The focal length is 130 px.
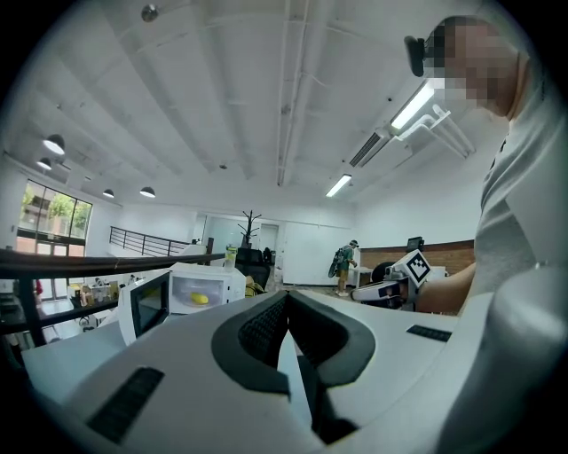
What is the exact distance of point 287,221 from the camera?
446.2 cm

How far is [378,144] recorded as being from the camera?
60.33 inches

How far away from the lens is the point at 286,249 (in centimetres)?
439.4

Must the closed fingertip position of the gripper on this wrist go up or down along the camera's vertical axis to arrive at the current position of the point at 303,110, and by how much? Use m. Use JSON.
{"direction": "up", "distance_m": 1.896}

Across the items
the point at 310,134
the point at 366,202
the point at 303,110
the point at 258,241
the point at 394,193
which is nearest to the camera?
the point at 303,110

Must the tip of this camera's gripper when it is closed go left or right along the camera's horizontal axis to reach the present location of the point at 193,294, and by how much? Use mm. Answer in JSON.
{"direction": "left", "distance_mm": 570}

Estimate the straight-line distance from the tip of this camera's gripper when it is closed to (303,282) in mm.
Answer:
4577

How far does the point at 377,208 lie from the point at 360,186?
82.9 cm

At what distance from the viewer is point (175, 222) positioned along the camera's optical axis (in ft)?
13.49

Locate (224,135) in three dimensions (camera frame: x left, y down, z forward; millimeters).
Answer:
(1416, -2118, 2595)

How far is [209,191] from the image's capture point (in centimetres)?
435.2

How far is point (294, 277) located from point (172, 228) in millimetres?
4724

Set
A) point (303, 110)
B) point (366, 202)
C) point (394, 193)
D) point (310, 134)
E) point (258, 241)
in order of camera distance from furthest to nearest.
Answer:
1. point (258, 241)
2. point (366, 202)
3. point (394, 193)
4. point (310, 134)
5. point (303, 110)

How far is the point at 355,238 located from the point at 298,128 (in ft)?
12.94

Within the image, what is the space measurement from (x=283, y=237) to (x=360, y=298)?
4358 mm

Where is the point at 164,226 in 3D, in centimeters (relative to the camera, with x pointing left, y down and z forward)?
(452.8, 0.5, 403.7)

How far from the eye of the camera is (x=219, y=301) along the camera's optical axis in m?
0.71

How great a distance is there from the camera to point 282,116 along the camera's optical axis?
6.501 ft

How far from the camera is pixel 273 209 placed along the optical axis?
447.7cm

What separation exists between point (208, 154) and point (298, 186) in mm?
3067

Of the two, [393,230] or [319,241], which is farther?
[319,241]

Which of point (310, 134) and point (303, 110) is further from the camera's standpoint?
point (310, 134)

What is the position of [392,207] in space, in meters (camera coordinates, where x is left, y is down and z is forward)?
(-2.794, -0.483, 2.932)

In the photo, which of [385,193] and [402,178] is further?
[385,193]

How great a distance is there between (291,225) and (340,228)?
173.5 centimetres

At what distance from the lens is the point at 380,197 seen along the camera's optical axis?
3.38 metres

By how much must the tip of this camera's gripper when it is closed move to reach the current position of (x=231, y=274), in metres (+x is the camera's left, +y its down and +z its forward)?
(0.322, 0.227, 0.614)
